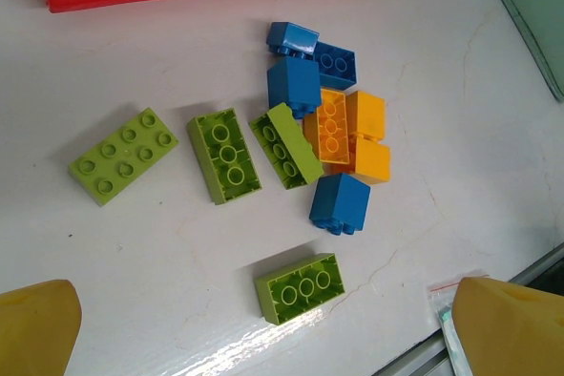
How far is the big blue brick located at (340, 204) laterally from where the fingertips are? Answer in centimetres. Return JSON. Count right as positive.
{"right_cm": 6.0}
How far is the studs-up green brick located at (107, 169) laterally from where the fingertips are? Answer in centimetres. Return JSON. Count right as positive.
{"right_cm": -9.5}
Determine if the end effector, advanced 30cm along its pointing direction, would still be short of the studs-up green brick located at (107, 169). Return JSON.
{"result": false}
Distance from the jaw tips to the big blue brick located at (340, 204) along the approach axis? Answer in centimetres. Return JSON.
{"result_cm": 17.8}
